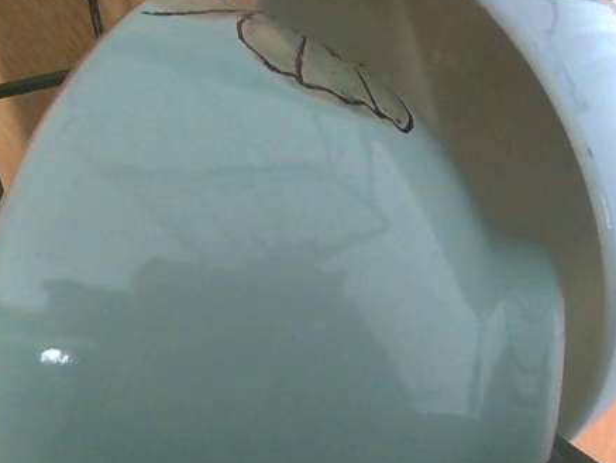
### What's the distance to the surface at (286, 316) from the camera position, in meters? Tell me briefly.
The range from the camera to the surface at (286, 316) is 0.068 m.

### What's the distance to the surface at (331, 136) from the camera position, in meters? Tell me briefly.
The range from the camera to the surface at (331, 136) is 0.075 m.

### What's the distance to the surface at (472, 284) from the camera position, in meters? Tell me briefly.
The range from the camera to the surface at (472, 284) is 0.081 m.

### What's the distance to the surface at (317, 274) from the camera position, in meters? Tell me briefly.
The range from the camera to the surface at (317, 274) is 0.070 m.

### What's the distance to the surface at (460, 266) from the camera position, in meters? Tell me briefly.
The range from the camera to the surface at (460, 266) is 0.080 m.

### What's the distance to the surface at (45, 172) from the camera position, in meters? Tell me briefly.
The range from the camera to the surface at (45, 172) is 0.062 m.

